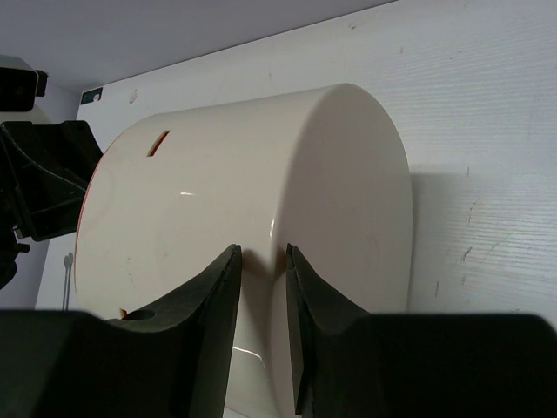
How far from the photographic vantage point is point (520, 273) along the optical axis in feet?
0.946

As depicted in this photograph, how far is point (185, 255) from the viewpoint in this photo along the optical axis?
0.168 meters

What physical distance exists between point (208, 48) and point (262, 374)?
0.575 metres

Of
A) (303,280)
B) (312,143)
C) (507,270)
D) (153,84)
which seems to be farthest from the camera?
(153,84)

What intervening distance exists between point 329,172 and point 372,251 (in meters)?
0.078

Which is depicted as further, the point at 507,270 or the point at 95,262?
the point at 507,270

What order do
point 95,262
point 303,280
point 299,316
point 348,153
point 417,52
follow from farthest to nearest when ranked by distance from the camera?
point 417,52, point 95,262, point 348,153, point 303,280, point 299,316

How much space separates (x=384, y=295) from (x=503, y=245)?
133 mm

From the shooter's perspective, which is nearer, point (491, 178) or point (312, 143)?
point (312, 143)

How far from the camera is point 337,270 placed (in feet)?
0.611

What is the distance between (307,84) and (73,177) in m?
0.311

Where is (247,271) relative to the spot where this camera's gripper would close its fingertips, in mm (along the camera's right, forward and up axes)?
(-7, -5, -8)

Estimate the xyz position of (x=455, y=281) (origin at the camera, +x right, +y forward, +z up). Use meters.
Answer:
(0.165, 0.316, -0.063)

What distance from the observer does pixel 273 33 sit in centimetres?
50.9

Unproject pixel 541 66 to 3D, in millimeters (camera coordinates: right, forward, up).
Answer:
(238, 305, 133)

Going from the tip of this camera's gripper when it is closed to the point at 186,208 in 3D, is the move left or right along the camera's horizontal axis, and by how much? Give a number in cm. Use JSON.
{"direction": "left", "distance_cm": 4.0}

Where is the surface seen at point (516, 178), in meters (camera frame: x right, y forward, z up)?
(0.212, 0.301, 0.032)

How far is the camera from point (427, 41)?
37.0 centimetres

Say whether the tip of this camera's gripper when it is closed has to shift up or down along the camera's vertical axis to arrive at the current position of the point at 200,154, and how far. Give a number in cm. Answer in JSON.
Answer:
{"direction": "up", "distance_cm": 4.8}

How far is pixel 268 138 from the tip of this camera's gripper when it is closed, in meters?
0.055

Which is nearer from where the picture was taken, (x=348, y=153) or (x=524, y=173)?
(x=348, y=153)

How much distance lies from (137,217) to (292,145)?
10.2 centimetres

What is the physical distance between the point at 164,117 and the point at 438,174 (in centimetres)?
26.2

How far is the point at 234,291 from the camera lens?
0.403 ft

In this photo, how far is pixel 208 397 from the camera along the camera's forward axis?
0.270ft

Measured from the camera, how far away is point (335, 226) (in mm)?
183

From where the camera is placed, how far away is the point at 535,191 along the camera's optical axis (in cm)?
29.2
